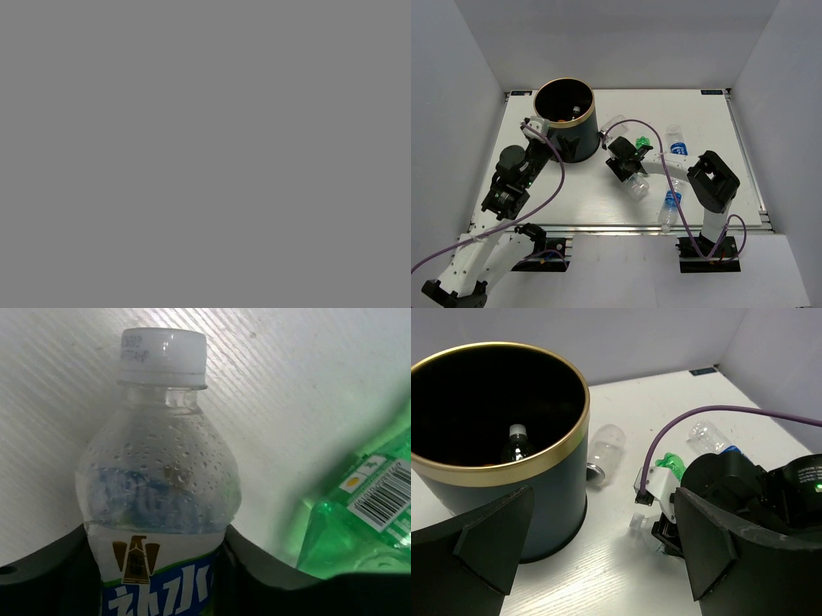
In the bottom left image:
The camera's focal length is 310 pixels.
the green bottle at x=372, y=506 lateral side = right
